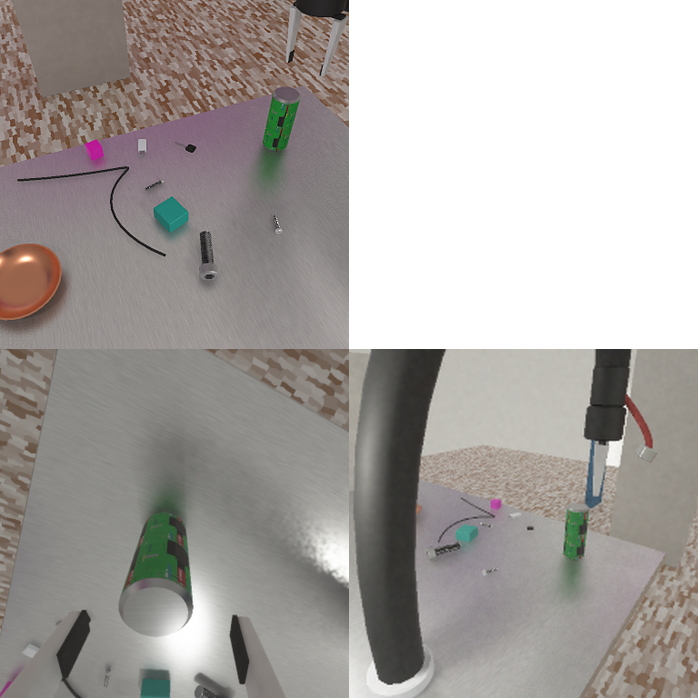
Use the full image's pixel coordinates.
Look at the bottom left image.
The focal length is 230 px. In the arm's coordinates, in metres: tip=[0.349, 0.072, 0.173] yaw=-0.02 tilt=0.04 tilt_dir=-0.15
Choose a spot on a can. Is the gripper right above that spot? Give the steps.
Can: pixel (158, 579)
Going straight down, the gripper lands at: (169, 503)
Error right in the picture ~ -0.004 m
Error up in the picture ~ -0.010 m
Picture right, in the arm's axes = (cos(yaw), sin(yaw)) = (cos(-0.02), sin(-0.02)) = (1.000, -0.020)
Picture up, in the arm's axes = (-sin(yaw), cos(yaw)) = (0.020, 1.000)
Move = error right * picture right + error up * picture up = -0.004 * (1.000, -0.020) + (-0.010) * (0.020, 1.000) = (-0.004, -0.010) m
Target = tip + move = (0.349, 0.072) + (-0.004, -0.010) = (0.345, 0.062) m
Length of the move = sqrt((-0.004)**2 + (-0.010)**2) = 0.011 m
Lined up (within 0.02 m)? 0.011 < 0.02, so yes
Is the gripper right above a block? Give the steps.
Block: pixel (155, 688)
Going straight down, the gripper lands at: (169, 503)
Error right in the picture ~ -0.023 m
Error up in the picture ~ -0.315 m
Picture right, in the arm's axes = (cos(yaw), sin(yaw)) = (cos(-0.02), sin(-0.02)) = (1.000, -0.020)
Picture up, in the arm's axes = (-sin(yaw), cos(yaw)) = (0.020, 1.000)
Move = error right * picture right + error up * picture up = -0.023 * (1.000, -0.020) + (-0.315) * (0.020, 1.000) = (-0.029, -0.315) m
Target = tip + move = (0.349, 0.072) + (-0.029, -0.315) = (0.320, -0.243) m
Length of the move = sqrt((-0.029)**2 + (-0.315)**2) = 0.316 m
Lined up (within 0.02 m)? 0.316 >= 0.02, so no
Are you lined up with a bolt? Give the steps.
Bolt: pixel (106, 676)
Going straight down, the gripper lands at: (169, 503)
Error right in the picture ~ -0.103 m
Error up in the picture ~ -0.296 m
Picture right, in the arm's axes = (cos(yaw), sin(yaw)) = (cos(-0.02), sin(-0.02)) = (1.000, -0.020)
Picture up, in the arm's axes = (-sin(yaw), cos(yaw)) = (0.020, 1.000)
Move = error right * picture right + error up * picture up = -0.103 * (1.000, -0.020) + (-0.296) * (0.020, 1.000) = (-0.109, -0.294) m
Target = tip + move = (0.349, 0.072) + (-0.109, -0.294) = (0.240, -0.222) m
Length of the move = sqrt((-0.109)**2 + (-0.294)**2) = 0.314 m
Lined up (within 0.02 m)? 0.314 >= 0.02, so no
